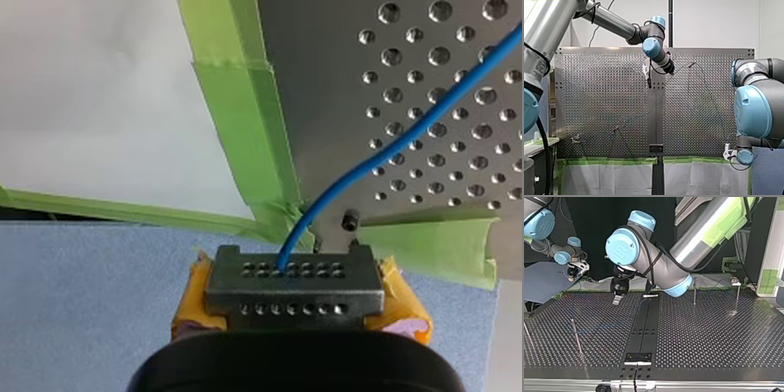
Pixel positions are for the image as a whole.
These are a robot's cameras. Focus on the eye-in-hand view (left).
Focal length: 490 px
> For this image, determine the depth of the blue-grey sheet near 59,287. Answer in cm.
about 48.2 centimetres
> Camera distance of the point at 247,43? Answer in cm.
about 24.0 centimetres
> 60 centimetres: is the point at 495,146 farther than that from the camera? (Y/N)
N
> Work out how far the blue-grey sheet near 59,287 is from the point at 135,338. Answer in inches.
about 3.6 inches
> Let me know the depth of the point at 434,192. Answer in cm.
about 27.2 centimetres
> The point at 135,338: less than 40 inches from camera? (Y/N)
Y
